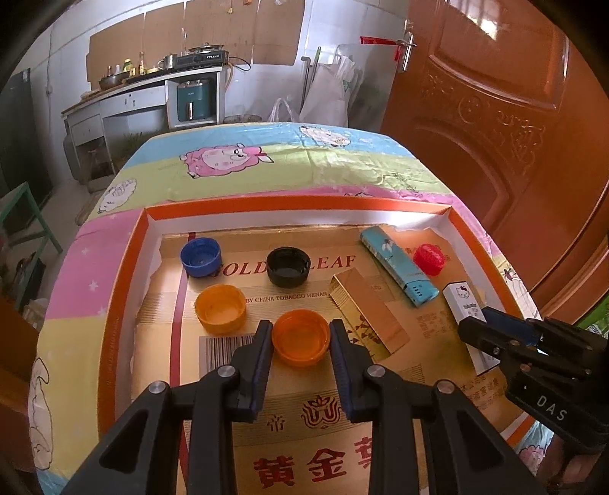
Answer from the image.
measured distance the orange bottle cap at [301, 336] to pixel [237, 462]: 0.080 m
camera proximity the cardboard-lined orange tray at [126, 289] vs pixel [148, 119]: the cardboard-lined orange tray at [126, 289]
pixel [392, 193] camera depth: 0.274 m
